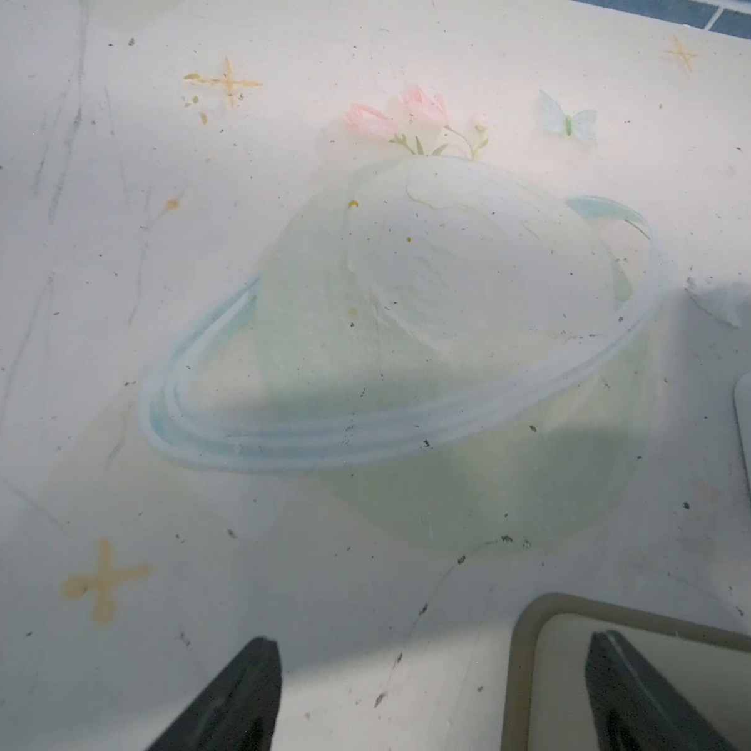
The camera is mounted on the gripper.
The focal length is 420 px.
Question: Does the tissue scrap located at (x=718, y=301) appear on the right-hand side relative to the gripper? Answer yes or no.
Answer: yes

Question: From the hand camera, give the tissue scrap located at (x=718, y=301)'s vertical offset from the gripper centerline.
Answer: Nudge it 2.6 cm up.

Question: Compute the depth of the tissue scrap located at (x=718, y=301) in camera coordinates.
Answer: Estimated at 24.7 cm.

